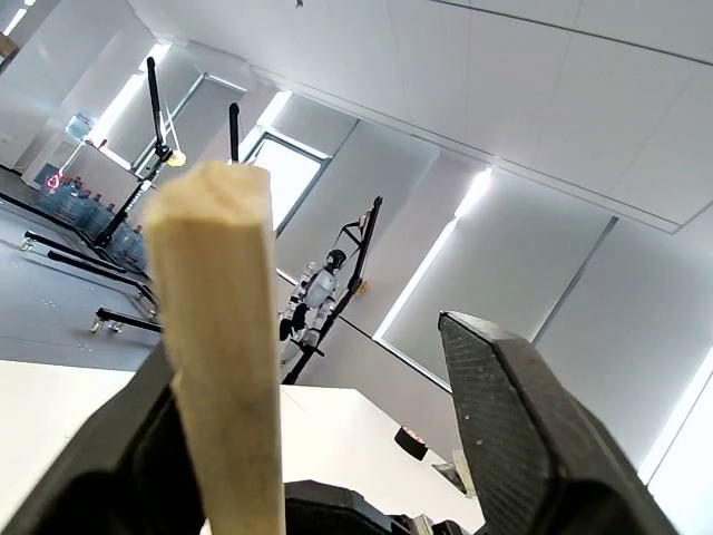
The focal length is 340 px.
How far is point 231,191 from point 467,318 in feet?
0.25

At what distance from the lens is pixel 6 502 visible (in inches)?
9.64

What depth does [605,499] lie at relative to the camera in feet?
0.20

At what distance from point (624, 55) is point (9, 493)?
2368 millimetres

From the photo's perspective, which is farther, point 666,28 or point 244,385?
point 666,28

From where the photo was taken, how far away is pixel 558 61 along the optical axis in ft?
5.86

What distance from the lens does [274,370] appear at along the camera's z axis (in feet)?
0.20

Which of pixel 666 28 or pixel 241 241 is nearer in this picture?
pixel 241 241

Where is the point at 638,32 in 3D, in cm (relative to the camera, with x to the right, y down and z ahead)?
(123.0, -112.7, 144.7)

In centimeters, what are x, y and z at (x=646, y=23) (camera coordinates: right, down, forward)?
(122.8, -113.2, 139.9)

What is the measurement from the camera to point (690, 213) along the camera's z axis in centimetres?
211.5

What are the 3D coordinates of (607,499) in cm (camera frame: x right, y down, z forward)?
(4.5, 3.7, 6.1)

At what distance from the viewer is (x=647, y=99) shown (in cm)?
166.7

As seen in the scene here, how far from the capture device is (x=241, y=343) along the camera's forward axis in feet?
0.19

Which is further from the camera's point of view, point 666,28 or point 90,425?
point 666,28

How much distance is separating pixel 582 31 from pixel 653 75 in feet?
1.27

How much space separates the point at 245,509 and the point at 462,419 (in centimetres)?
5.2

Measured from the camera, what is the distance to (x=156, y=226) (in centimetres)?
5.7

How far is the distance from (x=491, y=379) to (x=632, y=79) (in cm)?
229.5

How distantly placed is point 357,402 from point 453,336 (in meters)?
1.20

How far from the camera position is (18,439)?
29.9 centimetres
